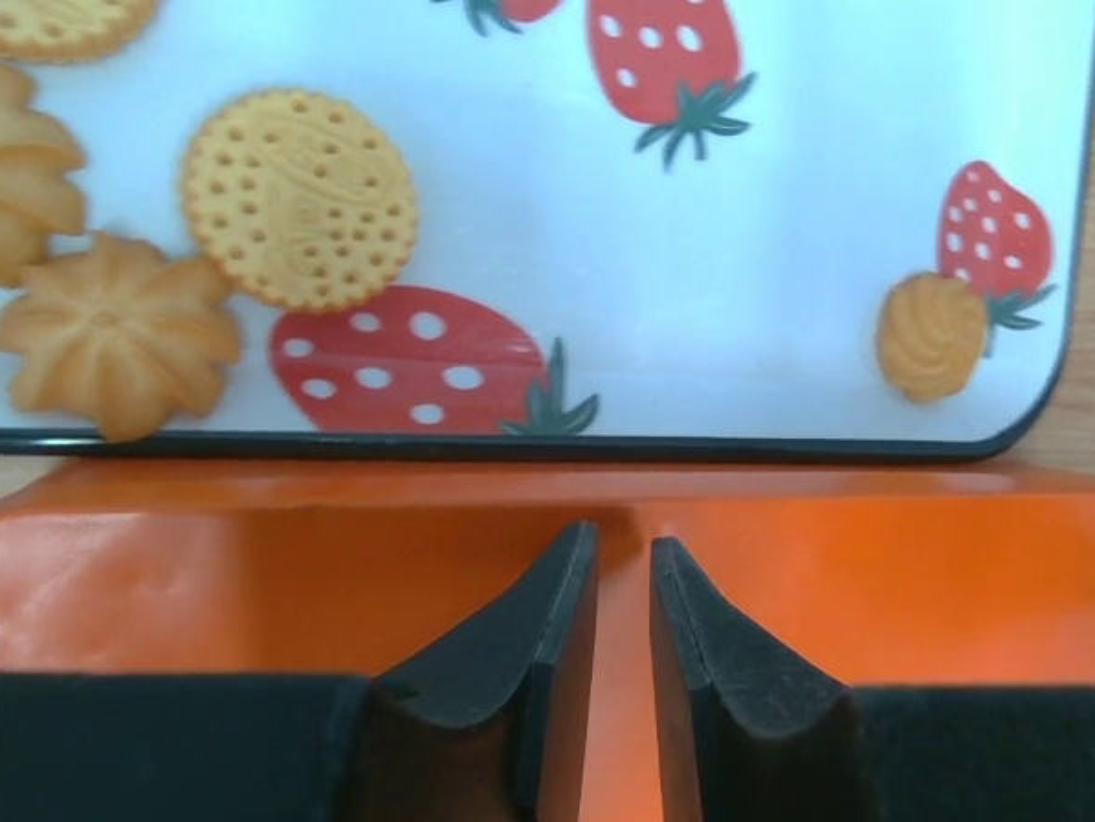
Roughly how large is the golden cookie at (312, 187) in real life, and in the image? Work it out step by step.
Physical size ≈ 4.6 cm
Opposite edges: (226, 274), (374, 126)
Apparent size = √((374 − 226)² + (274 − 126)²) = 209 px
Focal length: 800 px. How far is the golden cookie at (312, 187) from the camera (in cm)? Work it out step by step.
Depth = focal length × physical size / apparent size = 800 × 4.6 / 209 = 17.6 cm
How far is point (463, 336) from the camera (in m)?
0.197
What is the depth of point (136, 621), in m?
0.129
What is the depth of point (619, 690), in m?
0.162
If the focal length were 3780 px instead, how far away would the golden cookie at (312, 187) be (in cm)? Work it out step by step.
Depth = focal length × physical size / apparent size = 3780 × 4.6 / 209 = 83.2 cm
